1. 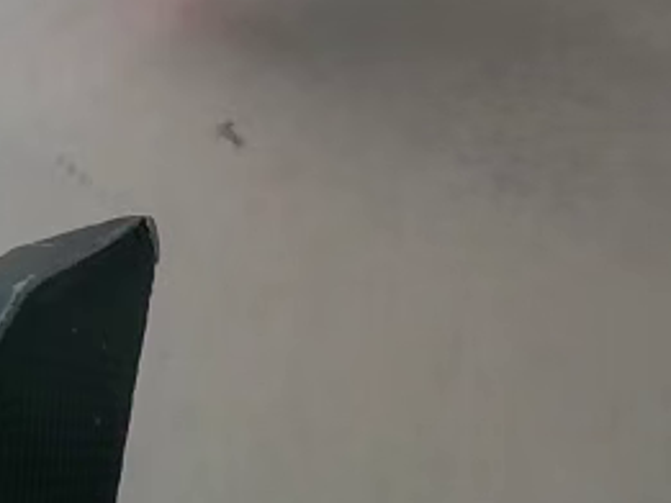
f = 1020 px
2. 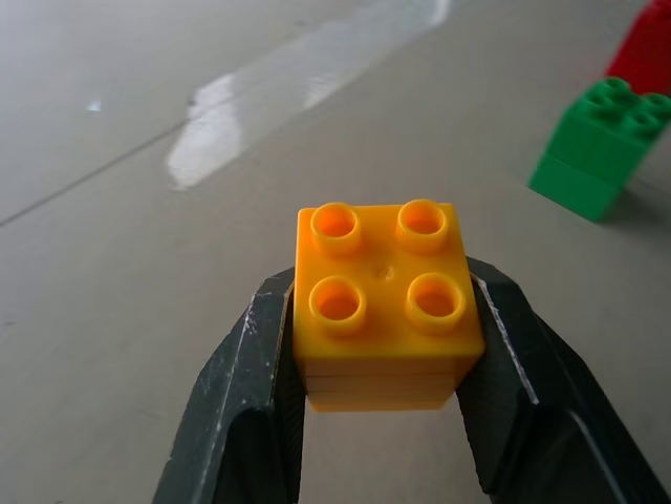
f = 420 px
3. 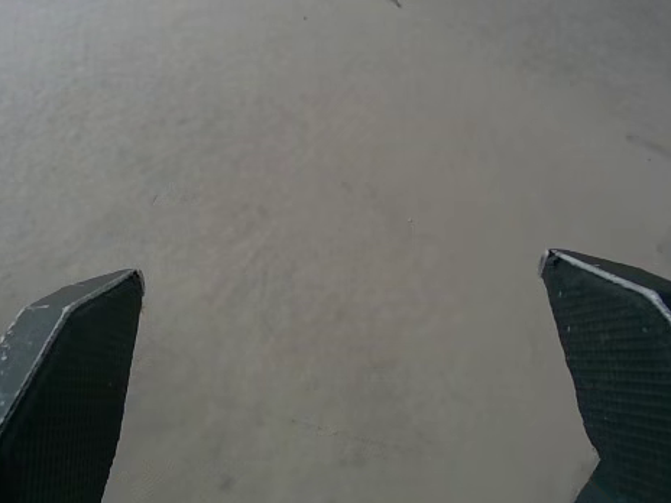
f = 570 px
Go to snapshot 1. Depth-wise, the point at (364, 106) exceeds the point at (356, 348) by 4.7 cm.
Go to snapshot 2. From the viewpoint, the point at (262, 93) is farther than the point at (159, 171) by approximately 4.4 cm.
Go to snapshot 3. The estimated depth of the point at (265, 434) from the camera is 14.4 cm.
